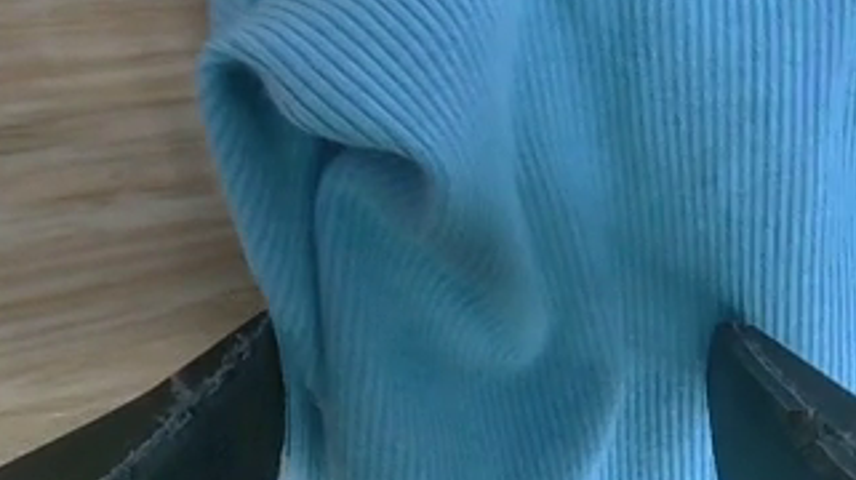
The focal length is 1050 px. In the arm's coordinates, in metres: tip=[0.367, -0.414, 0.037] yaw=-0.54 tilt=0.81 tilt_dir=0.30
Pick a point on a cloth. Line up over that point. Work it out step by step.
Cloth: at (588, 70)
Where the gripper would land: (504, 344)
Error right in the image ≈ 0.005 m
Error up in the image ≈ 0.040 m
Image right, in the arm's axes = (cos(yaw), sin(yaw)) = (cos(-0.54), sin(-0.54)) = (0.858, -0.514)
Image up, in the arm's axes = (-sin(yaw), cos(yaw)) = (0.514, 0.858)
Move = error right × image right + error up × image up = 0.005 × (0.858, -0.514) + 0.040 × (0.514, 0.858) = (0.025, 0.032) m
New position = tip + move = (0.367, -0.414) + (0.025, 0.032) = (0.392, -0.382) m
Length of the move = √(0.025² + 0.032²) = 0.041 m
Already lined up (within 0.02 m)? 0.041 ≥ 0.02, so no
